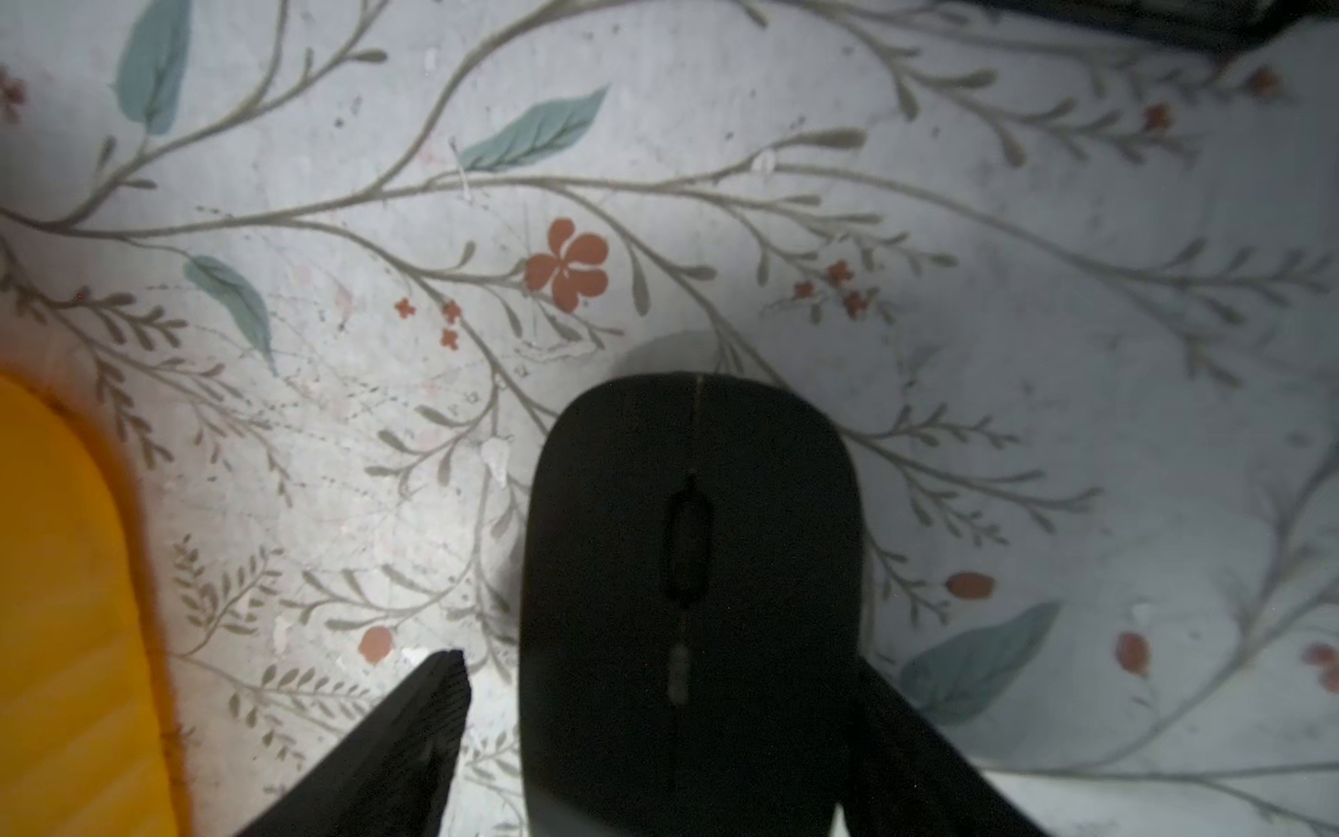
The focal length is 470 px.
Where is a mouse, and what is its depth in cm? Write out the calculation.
Pixel: (690, 640)
Opposite edges: (520, 605), (860, 605)
Span in the image = 860 - 520 = 340 px
Real span ≈ 5.6 cm
Depth = focal length × real span / span in the image = 470 × 5.6 / 340 = 7.7 cm
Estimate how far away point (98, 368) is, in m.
0.106
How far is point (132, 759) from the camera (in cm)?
11.0
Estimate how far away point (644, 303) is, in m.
0.086
